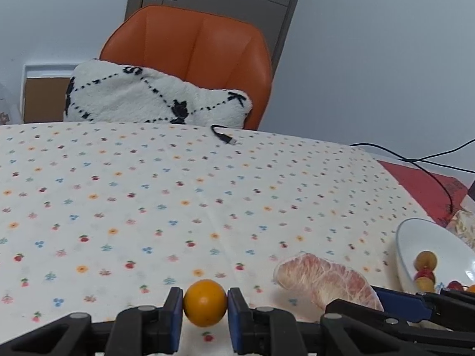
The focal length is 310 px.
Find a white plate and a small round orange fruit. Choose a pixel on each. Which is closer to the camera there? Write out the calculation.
White plate: at (459, 263), depth ≈ 30.6 cm
Small round orange fruit: at (204, 297), depth ≈ 14.8 cm
Compare the depths: 14.8 < 30.6
Closer to the camera: small round orange fruit
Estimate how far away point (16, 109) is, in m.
1.22
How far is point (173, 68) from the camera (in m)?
0.80
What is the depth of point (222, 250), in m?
0.27
